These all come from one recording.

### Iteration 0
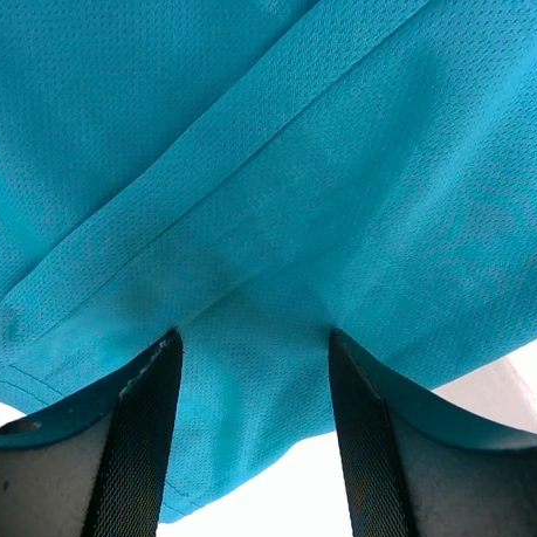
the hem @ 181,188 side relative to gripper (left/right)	left

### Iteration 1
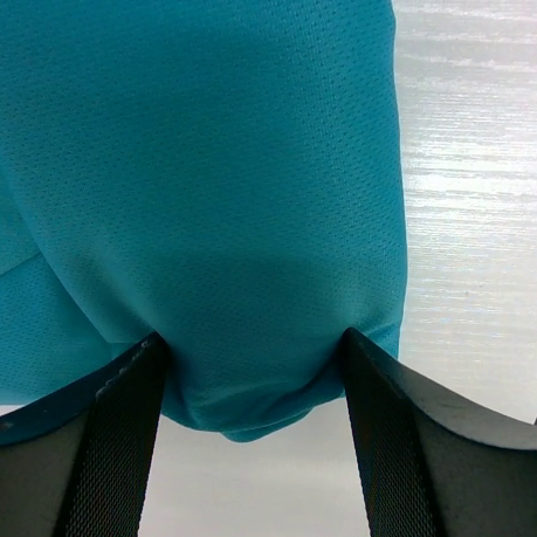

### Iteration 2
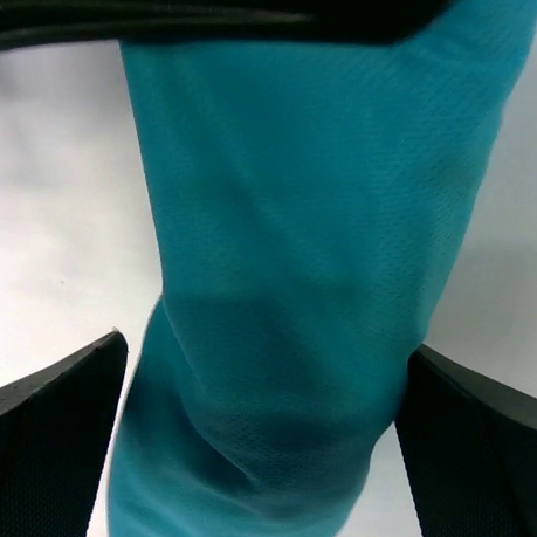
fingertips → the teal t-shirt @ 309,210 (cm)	6.9
